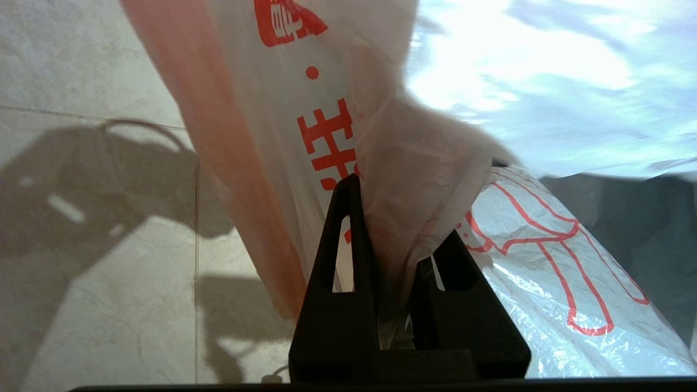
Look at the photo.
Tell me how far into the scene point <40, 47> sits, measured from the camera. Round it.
12 in

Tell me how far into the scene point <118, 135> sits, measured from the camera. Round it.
13 in

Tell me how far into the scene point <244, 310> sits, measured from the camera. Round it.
16 in

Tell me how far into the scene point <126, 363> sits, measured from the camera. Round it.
15 in

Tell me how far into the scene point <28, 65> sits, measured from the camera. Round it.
12 in

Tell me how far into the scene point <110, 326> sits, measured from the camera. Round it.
14 in

